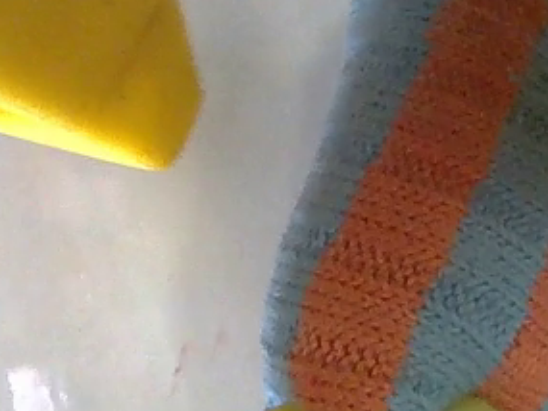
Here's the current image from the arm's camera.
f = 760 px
farther from camera (the spot at pixel column 245, row 242 vs the spot at pixel column 33, row 77) = The spot at pixel column 245, row 242
depth of the spot at pixel column 518, row 18 = 3 inches
sensor-to-spot at pixel column 345, row 394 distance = 3 inches
the spot at pixel column 375, row 279 observed depth = 3 inches
the spot at pixel column 110, row 60 z distance from camera = 4 inches
